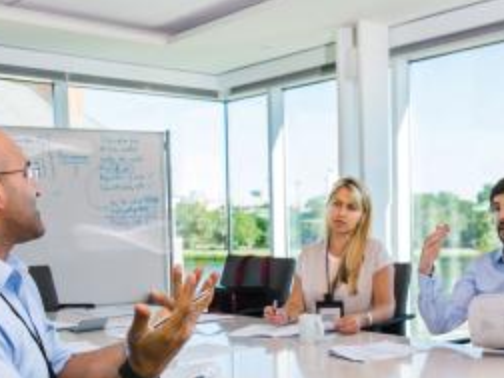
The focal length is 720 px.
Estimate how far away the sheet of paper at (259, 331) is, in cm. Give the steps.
Opposite edges: (230, 332), (298, 332)
True span ≈ 27.3 cm
Apparent span = 298 - 230 = 68 px
Depth = focal length · true span / apparent span = 720 · 27.3 / 68 = 289.1 cm
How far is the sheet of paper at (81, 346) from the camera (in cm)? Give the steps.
Opposite edges: (66, 348), (100, 346)
True span ≈ 12.6 cm
Apparent span = √((100 - 66)² + (348 - 346)²) = 34 px
Depth = focal length · true span / apparent span = 720 · 12.6 / 34 = 266.8 cm
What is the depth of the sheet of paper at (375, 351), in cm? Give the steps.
Opposite edges: (331, 355), (411, 347)
True span ≈ 26.5 cm
Apparent span = √((411 - 331)² + (355 - 347)²) = 80 px
Depth = focal length · true span / apparent span = 720 · 26.5 / 80 = 238.5 cm
